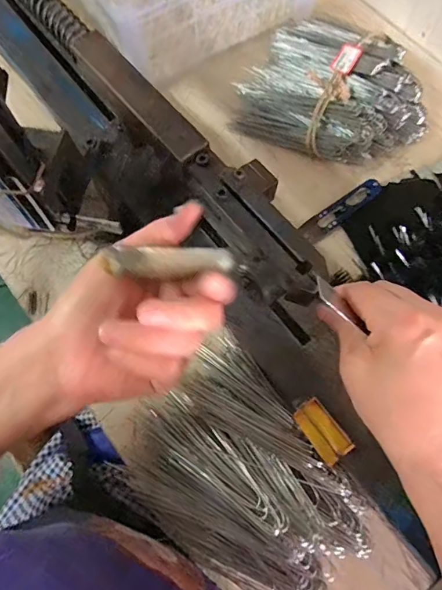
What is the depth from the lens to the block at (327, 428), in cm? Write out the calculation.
Opposite edges: (300, 404), (342, 457)
Real span across the line of sight ≈ 6.0 cm
Apparent span = √((342 − 300)² + (457 − 404)²) = 68 px
Focal length ≈ 420 px
Depth = focal length × real span / apparent span = 420 × 6.0 / 68 = 37.1 cm
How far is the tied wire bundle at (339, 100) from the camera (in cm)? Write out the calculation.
Opposite edges: (236, 90), (422, 92)
Real span across the line of sight ≈ 22.2 cm
Apparent span = √((422 − 236)² + (92 − 90)²) = 186 px
Depth = focal length × real span / apparent span = 420 × 22.2 / 186 = 50.1 cm
